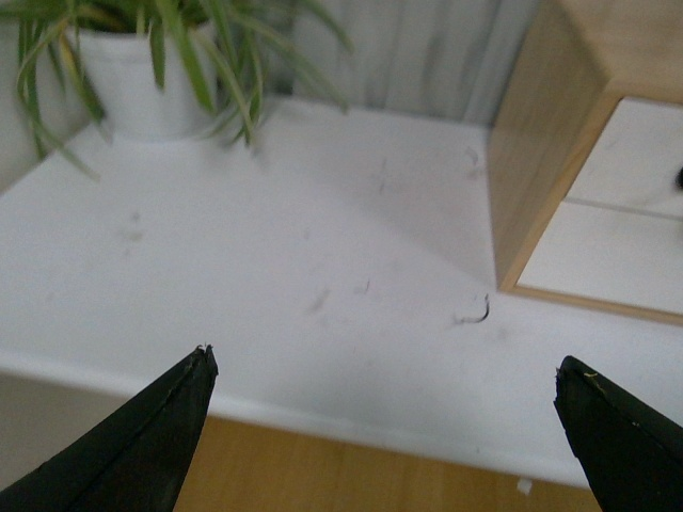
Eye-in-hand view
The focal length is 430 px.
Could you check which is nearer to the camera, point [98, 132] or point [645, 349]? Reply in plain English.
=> Point [645, 349], it seems.
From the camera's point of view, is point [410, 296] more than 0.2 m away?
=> yes
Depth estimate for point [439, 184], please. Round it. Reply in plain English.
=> Approximately 0.56 m.
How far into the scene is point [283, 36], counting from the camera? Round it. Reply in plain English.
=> Around 0.56 m.
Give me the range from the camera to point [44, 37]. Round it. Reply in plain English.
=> 0.42 m.
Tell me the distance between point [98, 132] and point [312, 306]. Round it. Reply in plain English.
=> I'd say 0.42 m.
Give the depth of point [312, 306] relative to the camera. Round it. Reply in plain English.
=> 0.39 m or so.
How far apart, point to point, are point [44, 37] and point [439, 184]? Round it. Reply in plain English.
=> They're about 0.46 m apart.
